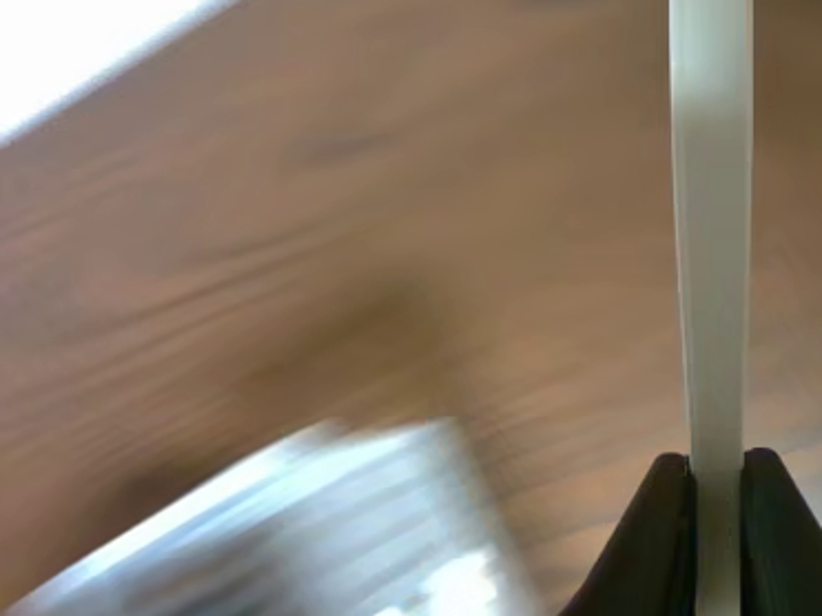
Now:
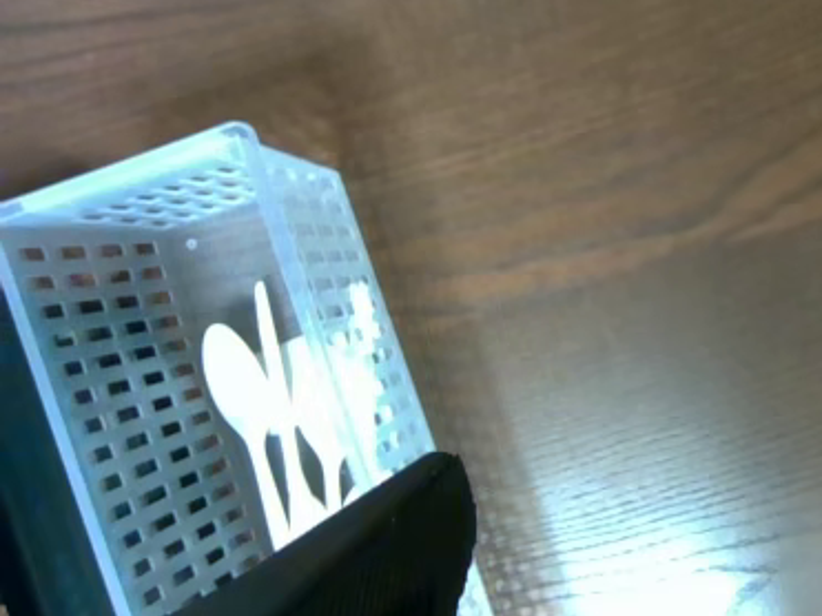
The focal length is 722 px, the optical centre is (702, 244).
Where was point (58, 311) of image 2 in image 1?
out of view
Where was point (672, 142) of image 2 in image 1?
[790, 327]
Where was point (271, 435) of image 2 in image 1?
out of view
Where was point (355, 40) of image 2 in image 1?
[409, 276]
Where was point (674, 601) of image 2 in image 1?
out of view
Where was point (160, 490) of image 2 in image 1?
out of view
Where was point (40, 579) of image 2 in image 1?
out of view
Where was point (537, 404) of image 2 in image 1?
out of view
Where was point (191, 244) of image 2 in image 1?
[278, 537]
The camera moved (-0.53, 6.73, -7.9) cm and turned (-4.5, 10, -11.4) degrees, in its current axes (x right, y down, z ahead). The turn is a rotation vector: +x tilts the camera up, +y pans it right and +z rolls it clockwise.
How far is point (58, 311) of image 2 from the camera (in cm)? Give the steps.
Same point in image 1: out of view, so can't triangulate
Depth by eye ~ 32.0 cm
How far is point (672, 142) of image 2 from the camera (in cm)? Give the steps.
Same point in image 1: (790, 327)
Lens distortion: small
Without the rotation = (790, 327) rotated by (4.5, -10, 11.4) degrees = (652, 273)
Shift in y = 273 - 142 = 131 px
Pixels from centre = 273 - 244 = 29 px
Depth = (focal length * move down - pixels from centre * move ahead) / shift = (722 * 6.73 - 29 * (-7.9)) / 131 = (4859.06 - (-229.1)) / 131 = 5088.16 / 131 = 38.8 cm
